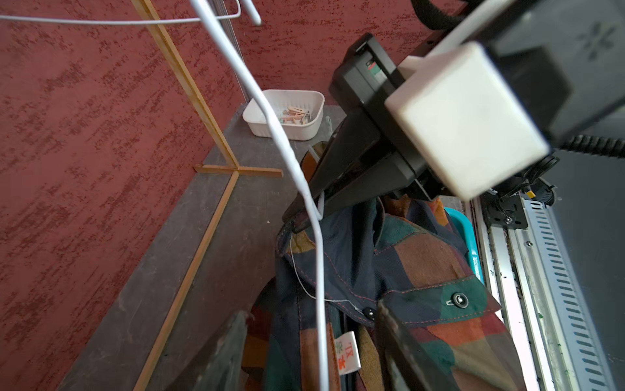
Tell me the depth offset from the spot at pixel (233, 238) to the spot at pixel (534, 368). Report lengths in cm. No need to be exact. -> -19
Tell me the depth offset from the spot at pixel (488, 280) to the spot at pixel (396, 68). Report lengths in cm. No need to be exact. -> -28
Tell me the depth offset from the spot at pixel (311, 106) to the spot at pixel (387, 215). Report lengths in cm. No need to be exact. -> -51
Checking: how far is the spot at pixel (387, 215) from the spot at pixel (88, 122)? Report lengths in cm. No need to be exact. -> 54
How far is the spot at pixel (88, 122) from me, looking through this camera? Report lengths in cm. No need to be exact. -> 40
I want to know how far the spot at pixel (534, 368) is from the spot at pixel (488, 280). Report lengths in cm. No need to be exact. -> 12
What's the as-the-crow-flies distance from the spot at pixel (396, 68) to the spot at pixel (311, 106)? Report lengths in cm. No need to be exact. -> 64
